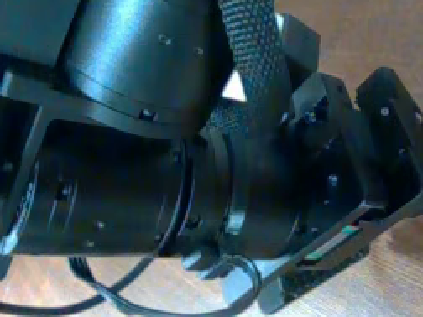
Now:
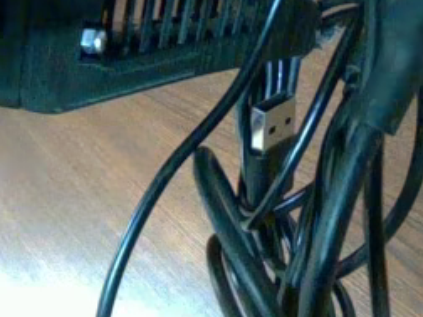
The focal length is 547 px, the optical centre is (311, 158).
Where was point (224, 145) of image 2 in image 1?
hidden
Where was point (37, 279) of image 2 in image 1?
out of view
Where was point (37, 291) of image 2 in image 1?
out of view
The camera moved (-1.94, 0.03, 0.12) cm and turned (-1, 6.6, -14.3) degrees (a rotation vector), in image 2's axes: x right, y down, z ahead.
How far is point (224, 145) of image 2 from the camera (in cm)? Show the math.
Same point in image 1: hidden, so can't triangulate
Depth by eye ≈ 43.2 cm
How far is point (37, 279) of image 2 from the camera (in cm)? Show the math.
Same point in image 1: out of view, so can't triangulate
Depth by eye ≈ 47.7 cm
